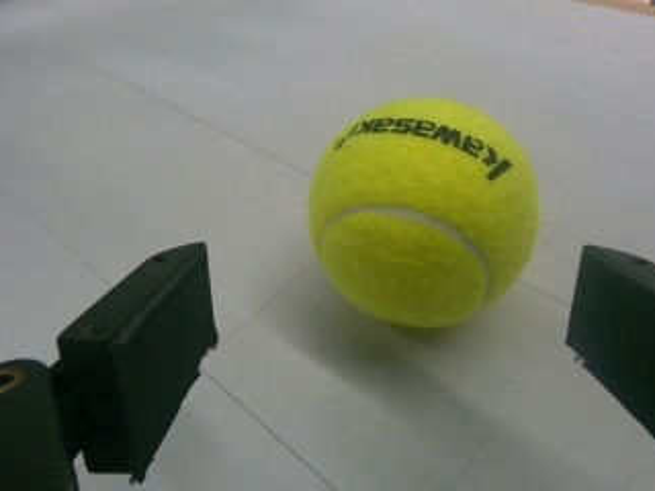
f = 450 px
In camera coordinates, the point at (404, 191) has a depth of ten centimetres.
The depth at the point at (265, 187) is twenty centimetres.
distance from the point at (46, 297) to the point at (404, 191) is roughly thirteen centimetres
